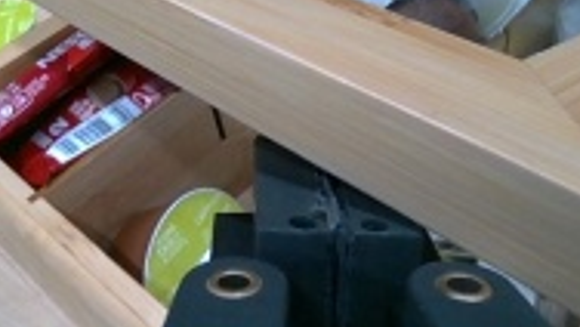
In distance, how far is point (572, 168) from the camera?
0.074 m

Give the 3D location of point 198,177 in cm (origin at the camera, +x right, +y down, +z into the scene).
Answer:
(-3.4, 0.5, 24.7)

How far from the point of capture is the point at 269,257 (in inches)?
3.20

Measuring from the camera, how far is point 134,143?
0.217m

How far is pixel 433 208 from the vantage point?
82 mm

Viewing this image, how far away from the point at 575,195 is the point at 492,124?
13 mm

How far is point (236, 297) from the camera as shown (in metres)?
0.070

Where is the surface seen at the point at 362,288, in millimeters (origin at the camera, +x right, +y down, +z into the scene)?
(9, 15, 81)

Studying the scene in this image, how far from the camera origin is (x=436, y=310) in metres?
0.070

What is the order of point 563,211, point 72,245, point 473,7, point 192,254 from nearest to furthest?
point 563,211 < point 72,245 < point 192,254 < point 473,7

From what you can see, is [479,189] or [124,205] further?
[124,205]

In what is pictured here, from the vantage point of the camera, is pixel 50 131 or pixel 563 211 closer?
pixel 563 211

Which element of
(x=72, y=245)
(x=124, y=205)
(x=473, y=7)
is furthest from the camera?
(x=473, y=7)

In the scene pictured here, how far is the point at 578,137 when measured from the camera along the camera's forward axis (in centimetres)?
8.0

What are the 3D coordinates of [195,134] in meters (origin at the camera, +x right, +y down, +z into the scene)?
(-0.033, -0.010, 0.236)

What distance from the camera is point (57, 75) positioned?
0.235m

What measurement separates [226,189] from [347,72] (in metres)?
0.180

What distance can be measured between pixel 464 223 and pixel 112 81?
196 millimetres

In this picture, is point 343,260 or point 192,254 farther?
point 192,254

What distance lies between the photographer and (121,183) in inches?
8.62

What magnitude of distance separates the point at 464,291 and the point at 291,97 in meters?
0.034

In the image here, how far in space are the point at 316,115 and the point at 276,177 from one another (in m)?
0.011
